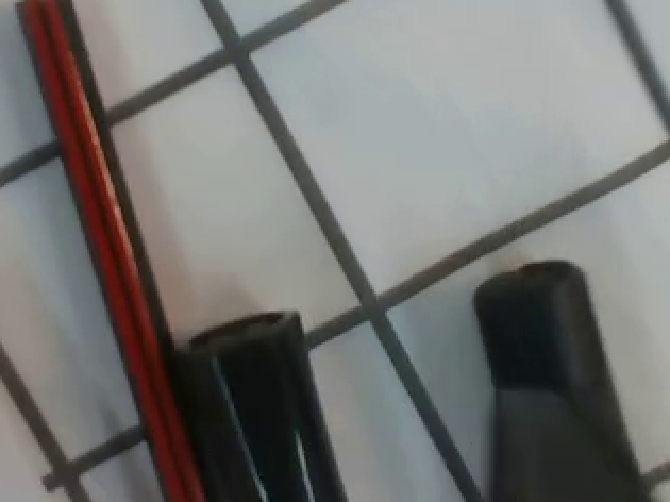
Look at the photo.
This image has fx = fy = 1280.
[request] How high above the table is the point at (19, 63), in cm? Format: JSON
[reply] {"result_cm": 0.0}
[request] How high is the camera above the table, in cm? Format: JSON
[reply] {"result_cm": 17.3}
